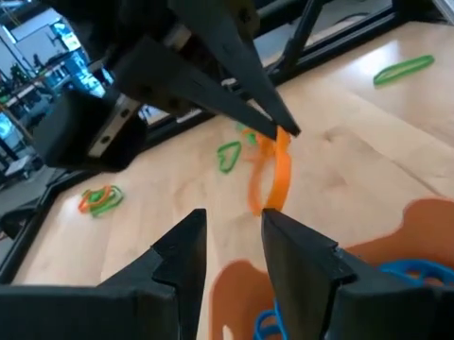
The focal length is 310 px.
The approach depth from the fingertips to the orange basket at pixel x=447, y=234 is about 0.06m.
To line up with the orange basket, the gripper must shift right.
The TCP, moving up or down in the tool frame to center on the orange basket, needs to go 0.04m down.
